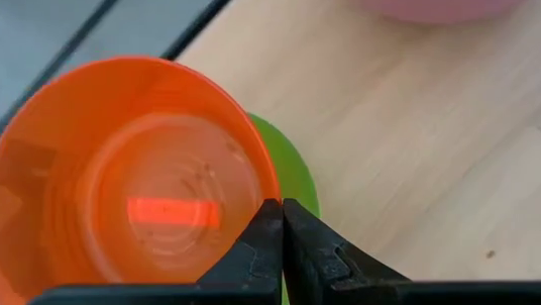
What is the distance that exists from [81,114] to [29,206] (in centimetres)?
4.6

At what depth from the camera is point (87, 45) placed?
1.413 m

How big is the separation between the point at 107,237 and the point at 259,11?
18.4cm

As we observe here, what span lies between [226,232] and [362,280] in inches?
3.56

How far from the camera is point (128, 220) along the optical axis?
0.151 meters

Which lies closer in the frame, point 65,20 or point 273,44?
point 273,44

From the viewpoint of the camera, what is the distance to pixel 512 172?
22.0 cm

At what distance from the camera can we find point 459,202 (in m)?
0.224

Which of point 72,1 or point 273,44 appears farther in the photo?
point 72,1

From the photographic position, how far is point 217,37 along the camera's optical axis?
251 millimetres

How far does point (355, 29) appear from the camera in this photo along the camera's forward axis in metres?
0.220

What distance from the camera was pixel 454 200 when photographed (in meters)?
0.225

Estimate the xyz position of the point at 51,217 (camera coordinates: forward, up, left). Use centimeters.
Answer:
(14.1, -2.9, 9.8)

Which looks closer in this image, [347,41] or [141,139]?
[141,139]

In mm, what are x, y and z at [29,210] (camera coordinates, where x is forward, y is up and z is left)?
(134, -25, 104)

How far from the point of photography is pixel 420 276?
222 millimetres

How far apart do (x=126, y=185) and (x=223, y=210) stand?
49mm
